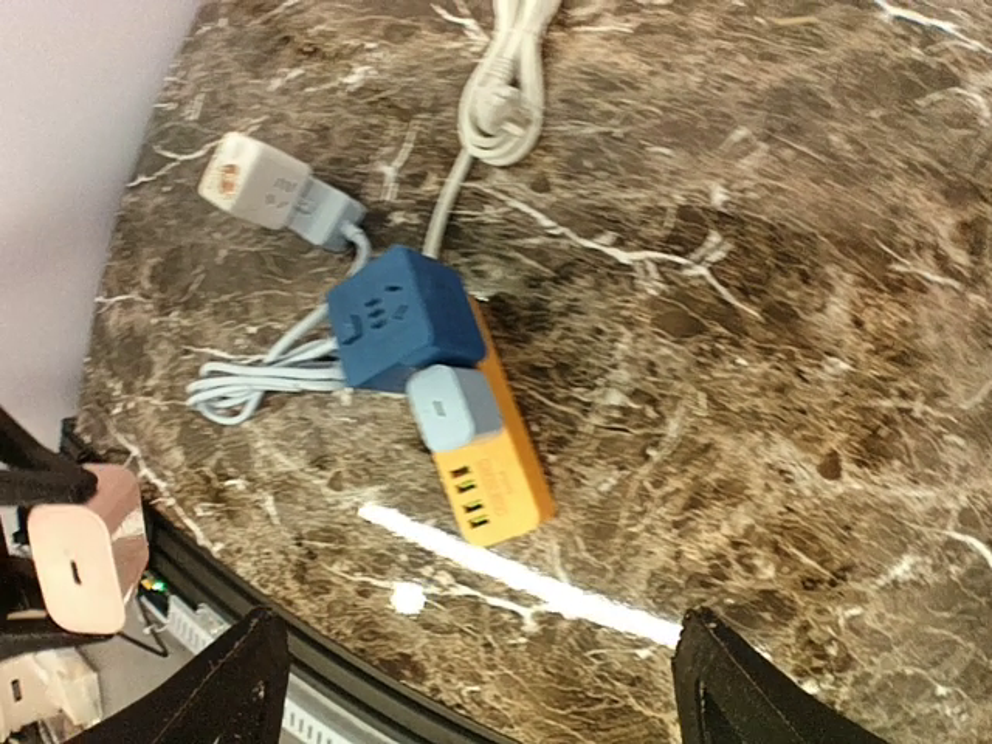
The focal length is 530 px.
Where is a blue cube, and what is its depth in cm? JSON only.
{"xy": [400, 313], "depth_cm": 26.1}
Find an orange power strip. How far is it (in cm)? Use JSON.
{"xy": [493, 481], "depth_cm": 29.7}
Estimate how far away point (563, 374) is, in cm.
31.7
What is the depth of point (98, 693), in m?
0.56
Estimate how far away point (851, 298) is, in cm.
24.8
